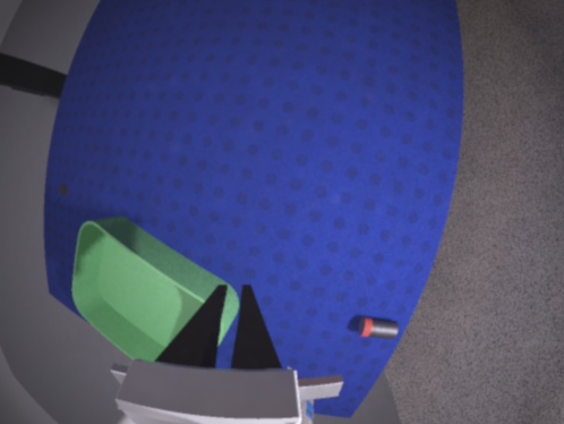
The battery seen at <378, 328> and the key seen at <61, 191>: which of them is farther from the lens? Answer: The key.
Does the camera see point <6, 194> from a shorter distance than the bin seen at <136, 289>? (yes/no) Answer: No.
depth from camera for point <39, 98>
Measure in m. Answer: 1.018 m.
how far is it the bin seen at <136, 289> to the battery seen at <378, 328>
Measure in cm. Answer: 37.2 cm.
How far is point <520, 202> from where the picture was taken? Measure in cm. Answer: 23.5 cm.
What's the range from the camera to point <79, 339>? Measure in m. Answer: 1.154 m.
